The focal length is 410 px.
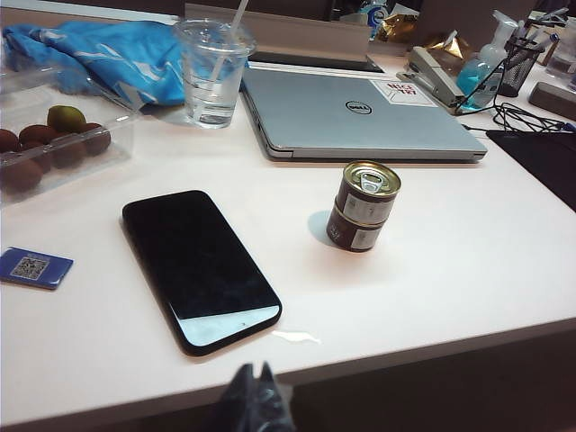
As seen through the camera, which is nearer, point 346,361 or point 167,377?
point 167,377

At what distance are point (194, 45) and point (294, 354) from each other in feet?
1.12

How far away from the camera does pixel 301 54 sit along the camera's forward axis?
32.00 inches

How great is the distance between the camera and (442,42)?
81.8 cm

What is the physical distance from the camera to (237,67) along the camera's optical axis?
47.6 cm

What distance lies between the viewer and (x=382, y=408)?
3.493 feet

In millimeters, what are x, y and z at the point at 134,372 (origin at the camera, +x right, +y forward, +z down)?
(-106, 272, 103)

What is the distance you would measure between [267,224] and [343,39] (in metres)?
0.57

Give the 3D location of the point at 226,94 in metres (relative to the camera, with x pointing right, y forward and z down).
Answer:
(-0.084, 0.496, -0.149)

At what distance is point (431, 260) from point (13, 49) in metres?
0.57

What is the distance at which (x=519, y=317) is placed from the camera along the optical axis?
38.3cm

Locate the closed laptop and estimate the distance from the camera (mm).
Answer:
[360,112], 599 mm

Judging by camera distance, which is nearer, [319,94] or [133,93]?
[133,93]

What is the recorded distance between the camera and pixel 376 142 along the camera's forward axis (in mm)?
538

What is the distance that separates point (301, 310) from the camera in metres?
0.34

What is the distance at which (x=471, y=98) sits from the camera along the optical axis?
2.423 feet

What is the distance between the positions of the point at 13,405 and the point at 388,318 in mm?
270

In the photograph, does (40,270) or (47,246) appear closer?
(40,270)
